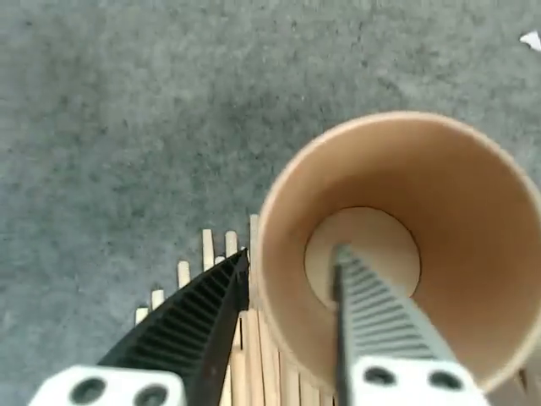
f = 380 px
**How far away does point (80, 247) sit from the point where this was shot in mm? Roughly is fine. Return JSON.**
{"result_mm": 198}

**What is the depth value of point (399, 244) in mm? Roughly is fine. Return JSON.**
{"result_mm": 180}

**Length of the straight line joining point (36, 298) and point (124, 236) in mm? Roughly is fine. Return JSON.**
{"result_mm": 52}

